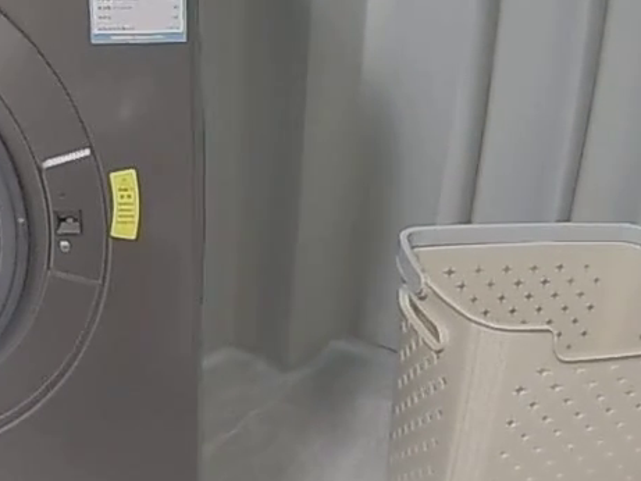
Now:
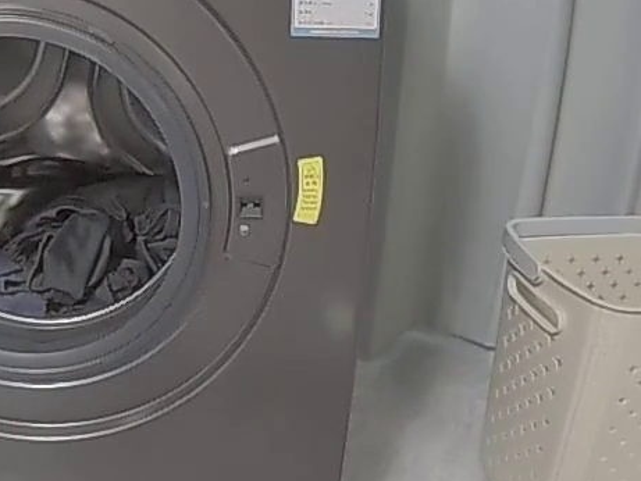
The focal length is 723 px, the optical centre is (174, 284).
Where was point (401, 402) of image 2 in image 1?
[313, 415]
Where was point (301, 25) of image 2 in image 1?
[101, 32]
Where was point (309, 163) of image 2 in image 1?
[122, 175]
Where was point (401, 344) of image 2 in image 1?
[324, 353]
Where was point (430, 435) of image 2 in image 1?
[338, 451]
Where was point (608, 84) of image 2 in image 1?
[535, 83]
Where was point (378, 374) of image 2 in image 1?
[295, 386]
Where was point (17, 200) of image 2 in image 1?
out of view
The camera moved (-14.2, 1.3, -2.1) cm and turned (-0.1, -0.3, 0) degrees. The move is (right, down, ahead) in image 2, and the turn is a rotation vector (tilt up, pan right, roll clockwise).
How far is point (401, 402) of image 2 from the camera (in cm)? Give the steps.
In image 1: (313, 415)
Lens distortion: too large to triangulate
Depth ≈ 112.8 cm
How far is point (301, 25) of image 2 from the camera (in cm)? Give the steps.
In image 1: (101, 32)
Lens distortion: too large to triangulate
Depth ≈ 51.6 cm
